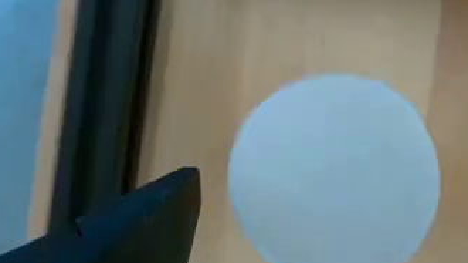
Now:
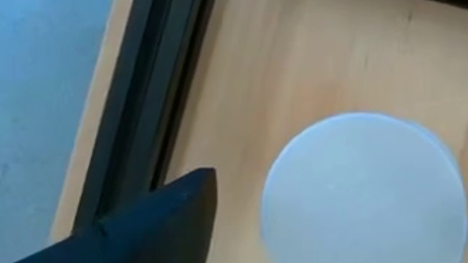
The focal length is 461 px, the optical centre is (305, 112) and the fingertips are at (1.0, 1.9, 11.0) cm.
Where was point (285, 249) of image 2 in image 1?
[264, 222]
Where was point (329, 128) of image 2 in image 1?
[292, 94]
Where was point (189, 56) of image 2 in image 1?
[143, 59]
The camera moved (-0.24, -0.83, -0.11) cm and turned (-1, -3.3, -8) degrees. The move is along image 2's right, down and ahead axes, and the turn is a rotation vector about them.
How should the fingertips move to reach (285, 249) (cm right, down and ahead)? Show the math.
In image 1: (264, 222)
Lens distortion: small
With the camera's turn undone = (264, 222) rotated by (1, 3.3, 8) degrees = (276, 208)
Parallax in y = 208 - 249 = -41 px
Pixels from centre = 208 - 112 = 96 px
Depth = (focal length × move down - pixels from centre × move ahead) / parallax = (461 × (-0.83) - 96 × (-0.11)) / (-41) = (-382.63 - (-10.56)) / (-41) = -372.07 / (-41) = 9.1 cm
Right of the camera = (x - centre x) × depth / focal length = (285 - 305) × 9.1 / 461 = -0.4 cm
Down from the camera = (y - centre y) × depth / focal length = (249 - 112) × 9.1 / 461 = 2.7 cm
From the fingertips = (right, down, depth) - fingertips = (-0.4, 2.7, 9.1) - (1.0, 1.9, 11.0) = (-1.4, 0.8, -1.9) cm
Is that point where the fingertips would close? yes
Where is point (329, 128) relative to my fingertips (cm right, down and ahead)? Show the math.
In image 1: (292, 94)
Lens distortion: small
With the camera's turn undone = (292, 94) rotated by (1, 3.3, 8) degrees = (322, 86)
Parallax in y = 86 - 128 = -42 px
Pixels from centre = 86 - 112 = -26 px
Depth = (focal length × move down - pixels from centre × move ahead) / parallax = (461 × (-0.83) - (-26) × (-0.11)) / (-42) = (-382.63 - 2.86) / (-42) = -385.49 / (-42) = 9.2 cm
Right of the camera = (x - centre x) × depth / focal length = (329 - 305) × 9.2 / 461 = 0.5 cm
Down from the camera = (y - centre y) × depth / focal length = (128 - 112) × 9.2 / 461 = 0.3 cm
From the fingertips = (right, down, depth) - fingertips = (0.5, 0.3, 9.2) - (1.0, 1.9, 11.0) = (-0.5, -1.6, -1.8) cm
Is that point where the fingertips would close? no
